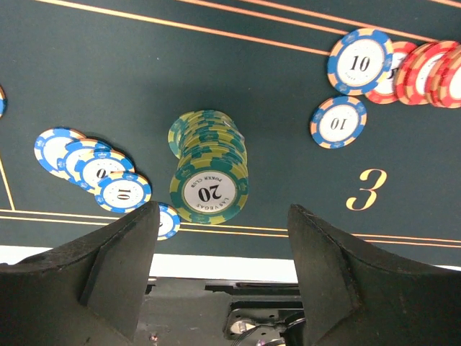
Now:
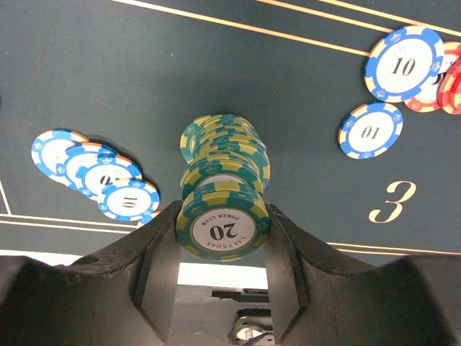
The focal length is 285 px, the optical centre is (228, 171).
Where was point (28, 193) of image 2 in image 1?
[30, 189]
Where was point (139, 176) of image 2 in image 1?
[132, 170]
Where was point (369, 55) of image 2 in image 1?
[329, 54]
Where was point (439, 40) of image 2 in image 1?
[387, 40]
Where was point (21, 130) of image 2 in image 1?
[26, 129]
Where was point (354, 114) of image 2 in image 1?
[321, 107]
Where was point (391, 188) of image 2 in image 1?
[364, 176]
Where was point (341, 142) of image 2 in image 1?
[313, 133]
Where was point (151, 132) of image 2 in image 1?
[142, 129]
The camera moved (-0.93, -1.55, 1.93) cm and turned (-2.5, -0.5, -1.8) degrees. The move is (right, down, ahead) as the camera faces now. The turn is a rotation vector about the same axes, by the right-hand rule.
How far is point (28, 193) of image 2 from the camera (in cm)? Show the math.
Match in image 1: (30, 189)
Lens distortion: small
Corrected for the turn = (30, 189) rotated by (2.5, 0.5, 1.8) degrees = (34, 170)
Disparity in y = 170 − 193 = -23 px
Pixels from centre = 170 − 171 = -1 px
Depth = (focal length × move down − pixels from centre × move ahead) / disparity = (285 × (-1.55) − (-1) × 1.93) / (-23) = (-441.75 − (-1.93)) / (-23) = -439.82 / (-23) = 19.1 cm
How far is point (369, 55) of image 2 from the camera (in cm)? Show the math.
Match in image 1: (329, 54)
Lens distortion: small
Corrected for the turn = (329, 54) rotated by (2.5, 0.5, 1.8) degrees = (338, 42)
Disparity in x = 338 − 369 = -31 px
Pixels from centre = 338 − 228 = 110 px
Depth = (focal length × move right − pixels from centre × move ahead) / disparity = (285 × (-0.93) − 110 × 1.93) / (-31) = (-265.05 − 212.3) / (-31) = -477.35 / (-31) = 15.4 cm
